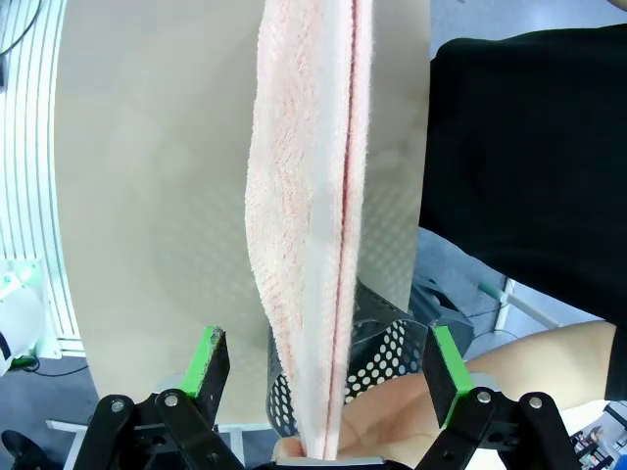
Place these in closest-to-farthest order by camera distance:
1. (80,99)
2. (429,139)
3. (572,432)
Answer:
1. (80,99)
2. (429,139)
3. (572,432)

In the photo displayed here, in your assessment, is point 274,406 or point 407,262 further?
point 407,262

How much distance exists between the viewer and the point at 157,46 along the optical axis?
423 mm

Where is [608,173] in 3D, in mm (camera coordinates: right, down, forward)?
(321, -74, 286)

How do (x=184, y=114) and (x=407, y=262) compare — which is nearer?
(x=184, y=114)

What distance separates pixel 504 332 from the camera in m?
1.879

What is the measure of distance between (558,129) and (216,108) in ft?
1.502

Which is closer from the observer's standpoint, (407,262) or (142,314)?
(142,314)

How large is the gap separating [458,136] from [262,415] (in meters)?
0.617

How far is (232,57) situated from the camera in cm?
45.3

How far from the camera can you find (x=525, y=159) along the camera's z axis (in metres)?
0.397

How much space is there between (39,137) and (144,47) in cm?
31.7

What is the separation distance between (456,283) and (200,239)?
62.04 inches

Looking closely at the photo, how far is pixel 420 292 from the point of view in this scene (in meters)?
1.441

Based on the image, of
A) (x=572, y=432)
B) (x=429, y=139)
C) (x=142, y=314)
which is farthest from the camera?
(x=572, y=432)

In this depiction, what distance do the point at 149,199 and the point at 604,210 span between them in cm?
59.6

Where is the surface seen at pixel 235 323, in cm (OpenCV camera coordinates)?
(-13.1, 13.6, 56.4)

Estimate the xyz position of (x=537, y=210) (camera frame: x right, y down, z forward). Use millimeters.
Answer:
(286, -40, 393)

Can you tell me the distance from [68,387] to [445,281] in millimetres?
2153

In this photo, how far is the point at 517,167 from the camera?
1.351 ft

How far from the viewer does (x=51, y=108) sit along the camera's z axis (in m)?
0.512

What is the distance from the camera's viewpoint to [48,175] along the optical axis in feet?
1.788

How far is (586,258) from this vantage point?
33.3 centimetres
